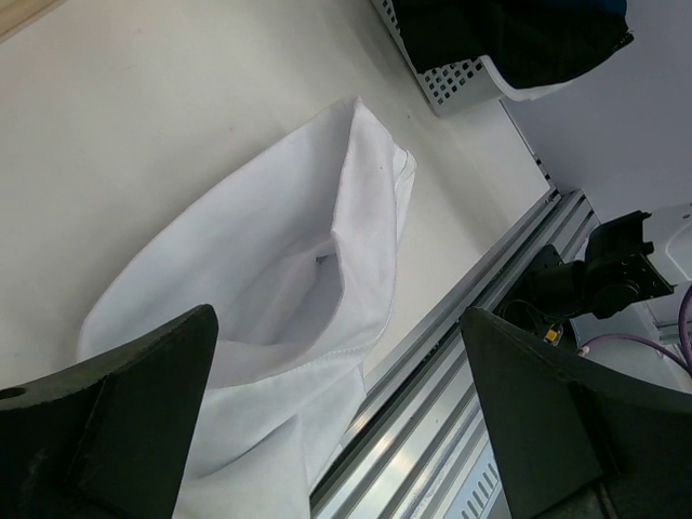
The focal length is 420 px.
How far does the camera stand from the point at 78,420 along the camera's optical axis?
2.80 inches

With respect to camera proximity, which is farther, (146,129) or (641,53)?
(641,53)

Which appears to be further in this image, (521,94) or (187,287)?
(521,94)

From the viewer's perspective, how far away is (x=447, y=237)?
1.544 feet

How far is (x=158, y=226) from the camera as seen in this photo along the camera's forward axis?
287 mm

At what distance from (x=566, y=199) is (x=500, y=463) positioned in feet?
2.346

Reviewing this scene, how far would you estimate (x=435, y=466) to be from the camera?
359 mm

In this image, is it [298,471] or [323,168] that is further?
[323,168]

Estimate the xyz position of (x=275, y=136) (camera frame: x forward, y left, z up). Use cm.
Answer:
(37.2, 6.4, 11.2)

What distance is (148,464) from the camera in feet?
0.318

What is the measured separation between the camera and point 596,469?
0.073 metres

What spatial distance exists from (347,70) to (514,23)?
0.575 feet

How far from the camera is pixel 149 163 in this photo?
29.7 cm

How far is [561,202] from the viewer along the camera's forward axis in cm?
71.9

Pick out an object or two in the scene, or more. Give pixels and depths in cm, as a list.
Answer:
- skirt (281,260): 31.0 cm

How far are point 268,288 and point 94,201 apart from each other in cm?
12.5

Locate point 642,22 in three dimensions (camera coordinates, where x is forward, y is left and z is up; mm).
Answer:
(588, -416, 340)

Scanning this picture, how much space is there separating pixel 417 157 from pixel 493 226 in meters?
0.138
